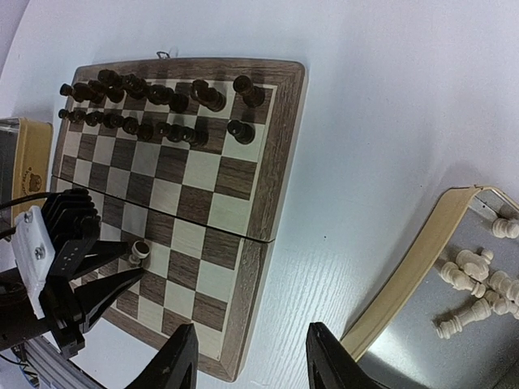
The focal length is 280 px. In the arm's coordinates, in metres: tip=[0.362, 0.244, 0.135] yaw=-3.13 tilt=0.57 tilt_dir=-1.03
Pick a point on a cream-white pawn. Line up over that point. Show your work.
Cream-white pawn: at (451, 275)
Spot straight below the gripper: (303, 260)
Offset right in the picture ≈ 0.122 m
Offset up in the picture ≈ -0.010 m
Picture right, in the arm's axes = (cos(yaw), sin(yaw)) = (cos(-3.13), sin(-3.13)) = (-1.000, -0.012)
Picture up, in the arm's axes = (-sin(yaw), cos(yaw)) = (0.012, -1.000)
Move = offset right * picture right + offset up * picture up = 0.122 * (-1.000, -0.012) + (-0.010) * (0.012, -1.000) = (-0.122, 0.009) m
Target = tip + move = (0.362, 0.244) + (-0.122, 0.009) = (0.240, 0.253) m
Distance to move = sqrt((-0.122)^2 + 0.009^2) = 0.122 m
Already lined up (within 0.02 m)? 0.122 >= 0.02, so no
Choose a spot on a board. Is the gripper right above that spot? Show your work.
Board: at (204, 204)
Spot straight below the gripper: (303, 260)
Offset right in the picture ≈ -0.075 m
Offset up in the picture ≈ 0.048 m
Picture right, in the arm's axes = (cos(yaw), sin(yaw)) = (cos(-3.13), sin(-3.13)) = (-1.000, -0.012)
Picture up, in the arm's axes = (-sin(yaw), cos(yaw)) = (0.012, -1.000)
Move = offset right * picture right + offset up * picture up = -0.075 * (-1.000, -0.012) + 0.048 * (0.012, -1.000) = (0.076, -0.047) m
Target = tip + move = (0.362, 0.244) + (0.076, -0.047) = (0.438, 0.197) m
Distance to move = sqrt(0.076^2 + (-0.047)^2) = 0.089 m
Lined up (within 0.02 m)? 0.089 >= 0.02, so no
